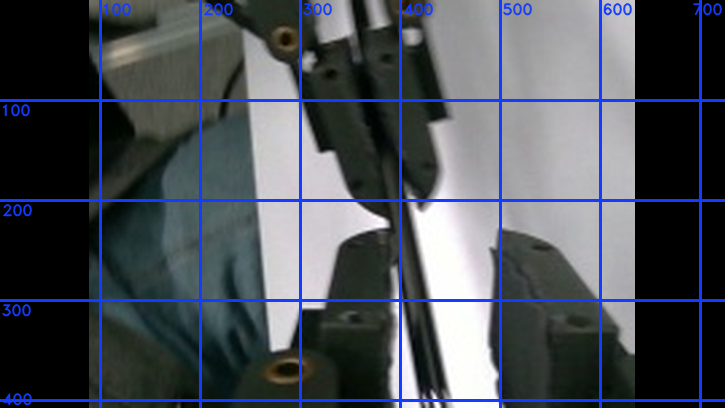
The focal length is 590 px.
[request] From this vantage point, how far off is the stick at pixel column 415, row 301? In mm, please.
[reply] 139
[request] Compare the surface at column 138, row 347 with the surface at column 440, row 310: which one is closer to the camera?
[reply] surface at column 440, row 310
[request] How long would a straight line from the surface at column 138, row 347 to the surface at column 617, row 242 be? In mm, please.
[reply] 231
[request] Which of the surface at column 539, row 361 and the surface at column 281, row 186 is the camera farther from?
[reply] surface at column 281, row 186
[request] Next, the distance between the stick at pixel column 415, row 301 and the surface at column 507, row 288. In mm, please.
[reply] 46
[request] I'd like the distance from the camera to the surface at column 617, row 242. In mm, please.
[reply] 195
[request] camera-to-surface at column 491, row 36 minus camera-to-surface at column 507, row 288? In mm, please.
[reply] 151
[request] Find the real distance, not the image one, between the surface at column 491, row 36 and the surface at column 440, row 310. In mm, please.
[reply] 120
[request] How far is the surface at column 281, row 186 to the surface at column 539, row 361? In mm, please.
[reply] 176
